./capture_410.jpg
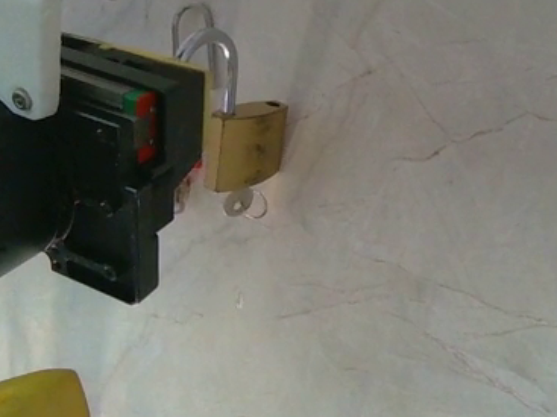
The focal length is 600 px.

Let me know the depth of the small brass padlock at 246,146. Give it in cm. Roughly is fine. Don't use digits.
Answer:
thirty centimetres
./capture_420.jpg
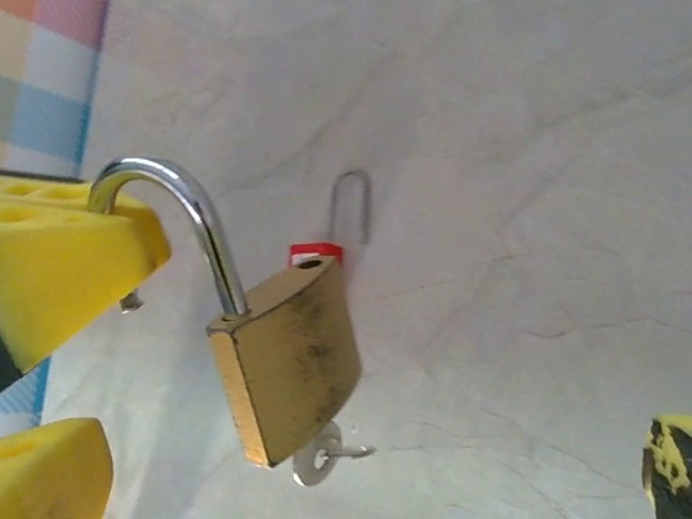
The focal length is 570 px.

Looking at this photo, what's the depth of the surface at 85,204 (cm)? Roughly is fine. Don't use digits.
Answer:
fifteen centimetres
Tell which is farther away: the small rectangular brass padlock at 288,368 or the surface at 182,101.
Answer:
the surface at 182,101
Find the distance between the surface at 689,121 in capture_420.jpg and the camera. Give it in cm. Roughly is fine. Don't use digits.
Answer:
twenty-eight centimetres
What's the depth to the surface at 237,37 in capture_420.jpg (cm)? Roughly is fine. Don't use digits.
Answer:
fifty-seven centimetres
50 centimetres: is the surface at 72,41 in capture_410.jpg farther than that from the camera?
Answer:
no
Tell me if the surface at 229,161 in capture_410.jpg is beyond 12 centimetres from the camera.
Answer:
yes
